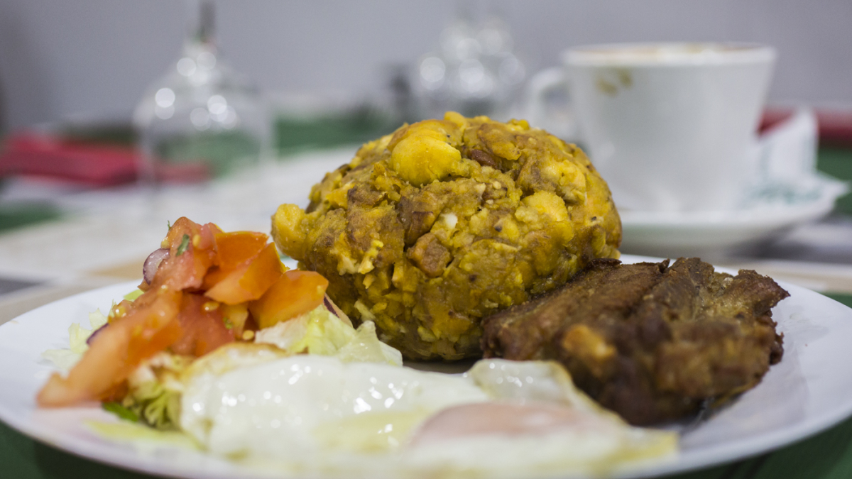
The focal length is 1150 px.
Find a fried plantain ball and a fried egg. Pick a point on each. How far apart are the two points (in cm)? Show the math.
Fried plantain ball: pixel (451, 229), depth ≈ 32.9 cm
Fried egg: pixel (409, 419), depth ≈ 27.4 cm
Difference across the image ≈ 4.7 cm
Depth difference = 32.9 − 27.4 = 5.5 cm
Distance = √(difference across the image² + depth difference²) = √(4.7² + 5.5²) = 7.2 cm
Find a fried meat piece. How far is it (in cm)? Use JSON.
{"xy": [648, 335], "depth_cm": 27.4}
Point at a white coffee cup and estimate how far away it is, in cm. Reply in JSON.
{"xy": [672, 119], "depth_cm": 51.9}
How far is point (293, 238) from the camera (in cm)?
34.9
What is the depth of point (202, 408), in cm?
27.5
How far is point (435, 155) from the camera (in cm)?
33.7
